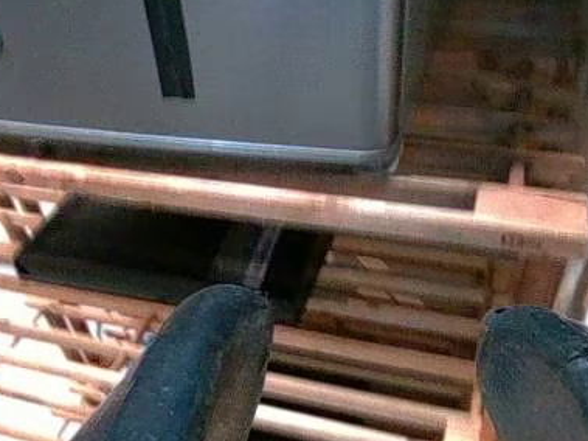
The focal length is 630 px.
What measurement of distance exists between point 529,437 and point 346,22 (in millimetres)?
213

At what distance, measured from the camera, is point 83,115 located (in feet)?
1.078

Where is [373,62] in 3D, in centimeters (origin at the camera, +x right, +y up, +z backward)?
(3.4, 6.8, -27.5)

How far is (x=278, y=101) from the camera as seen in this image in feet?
0.962

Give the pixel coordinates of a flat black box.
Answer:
(162, 252)

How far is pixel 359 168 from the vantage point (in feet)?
1.025

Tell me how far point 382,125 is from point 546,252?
0.097m

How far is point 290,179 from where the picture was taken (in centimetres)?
32.1

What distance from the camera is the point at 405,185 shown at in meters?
0.311

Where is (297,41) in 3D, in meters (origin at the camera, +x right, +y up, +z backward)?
(0.002, 0.076, -0.273)

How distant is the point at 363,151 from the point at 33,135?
18.1cm

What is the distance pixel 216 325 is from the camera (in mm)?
78

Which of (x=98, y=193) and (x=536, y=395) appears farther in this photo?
(x=98, y=193)

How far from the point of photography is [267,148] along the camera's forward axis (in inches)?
12.22

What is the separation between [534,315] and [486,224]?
21.1 centimetres

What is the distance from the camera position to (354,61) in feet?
0.897

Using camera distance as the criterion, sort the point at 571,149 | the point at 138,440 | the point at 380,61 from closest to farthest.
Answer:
the point at 138,440
the point at 380,61
the point at 571,149

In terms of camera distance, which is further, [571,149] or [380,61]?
[571,149]
